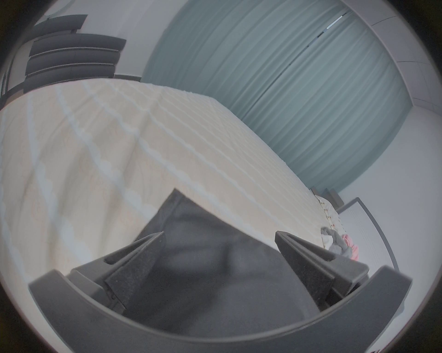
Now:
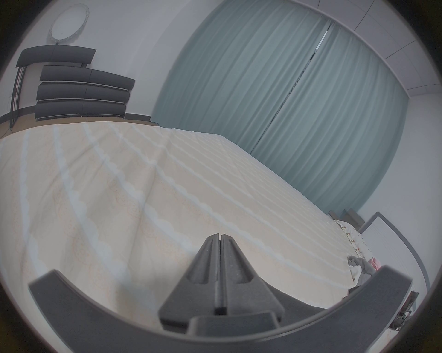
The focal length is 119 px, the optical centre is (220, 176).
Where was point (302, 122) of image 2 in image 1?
[298, 95]
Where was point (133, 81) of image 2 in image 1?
[124, 41]
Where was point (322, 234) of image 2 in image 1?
[299, 199]
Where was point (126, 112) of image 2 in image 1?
[115, 73]
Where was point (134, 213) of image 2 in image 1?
[130, 142]
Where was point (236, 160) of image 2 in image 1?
[225, 120]
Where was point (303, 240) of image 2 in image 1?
[278, 195]
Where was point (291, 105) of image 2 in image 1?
[289, 77]
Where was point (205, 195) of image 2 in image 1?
[191, 139]
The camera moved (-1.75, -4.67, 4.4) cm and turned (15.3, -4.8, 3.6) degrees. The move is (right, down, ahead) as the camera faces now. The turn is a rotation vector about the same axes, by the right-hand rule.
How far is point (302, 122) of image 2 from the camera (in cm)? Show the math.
Match in image 1: (298, 95)
Lens distortion: too large to triangulate
Depth ≈ 105.8 cm
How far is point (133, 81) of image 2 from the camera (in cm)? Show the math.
Match in image 1: (124, 41)
Lens distortion: too large to triangulate
Depth ≈ 106.7 cm
